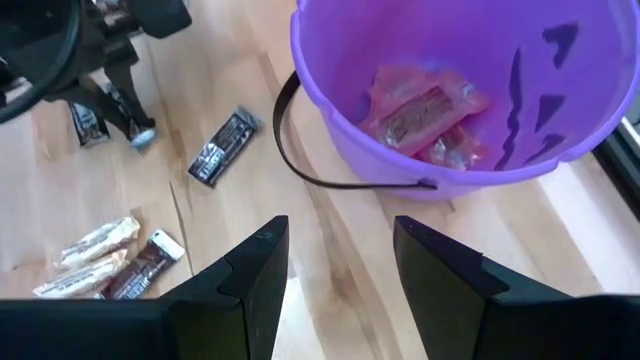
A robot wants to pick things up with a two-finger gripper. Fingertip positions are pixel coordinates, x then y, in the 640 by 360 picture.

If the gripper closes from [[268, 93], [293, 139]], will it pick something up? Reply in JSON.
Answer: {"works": false, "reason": "misses"}

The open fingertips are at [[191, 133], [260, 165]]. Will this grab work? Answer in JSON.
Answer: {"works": true}

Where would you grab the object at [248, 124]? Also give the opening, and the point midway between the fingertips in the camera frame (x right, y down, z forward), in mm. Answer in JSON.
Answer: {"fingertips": [[207, 133], [245, 162]], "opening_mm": 51, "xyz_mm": [-88, -29, 311]}

